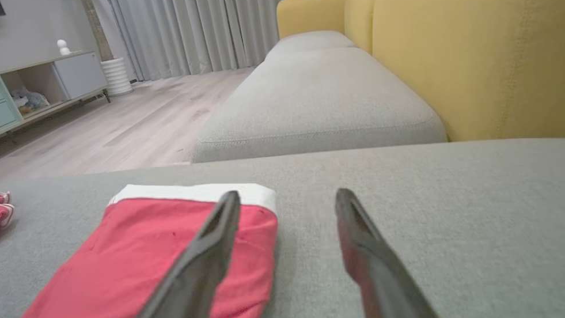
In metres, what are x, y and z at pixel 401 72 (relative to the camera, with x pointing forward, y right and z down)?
(0.980, 0.404, -0.294)

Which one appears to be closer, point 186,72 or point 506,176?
point 506,176

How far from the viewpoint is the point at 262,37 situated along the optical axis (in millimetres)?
3522

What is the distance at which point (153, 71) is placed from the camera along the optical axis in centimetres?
378.5

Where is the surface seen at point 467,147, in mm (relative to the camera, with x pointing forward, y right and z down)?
(363, 239, -15)

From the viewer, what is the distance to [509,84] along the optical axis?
473 millimetres

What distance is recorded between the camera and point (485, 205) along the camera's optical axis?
24.9 cm

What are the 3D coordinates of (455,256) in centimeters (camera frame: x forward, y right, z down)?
(20.3, 12.8, 7.2)

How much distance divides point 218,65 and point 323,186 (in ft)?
12.191

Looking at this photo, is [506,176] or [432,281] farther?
[506,176]

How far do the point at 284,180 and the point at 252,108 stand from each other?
0.407 metres

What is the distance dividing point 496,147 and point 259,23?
352.8cm

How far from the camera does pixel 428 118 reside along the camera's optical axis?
59.6 centimetres

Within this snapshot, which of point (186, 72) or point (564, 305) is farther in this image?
point (186, 72)

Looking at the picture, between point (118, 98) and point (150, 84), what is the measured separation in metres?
0.547

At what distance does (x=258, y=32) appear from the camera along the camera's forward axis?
3503 millimetres

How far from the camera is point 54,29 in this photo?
2679 millimetres

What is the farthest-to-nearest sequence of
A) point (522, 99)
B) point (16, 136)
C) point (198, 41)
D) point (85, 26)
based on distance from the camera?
point (198, 41), point (85, 26), point (16, 136), point (522, 99)

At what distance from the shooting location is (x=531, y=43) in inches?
16.97

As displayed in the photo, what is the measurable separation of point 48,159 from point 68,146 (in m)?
0.182

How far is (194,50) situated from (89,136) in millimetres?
2075

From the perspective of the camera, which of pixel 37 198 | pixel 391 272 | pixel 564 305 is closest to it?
pixel 391 272

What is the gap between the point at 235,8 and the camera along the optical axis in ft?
11.185
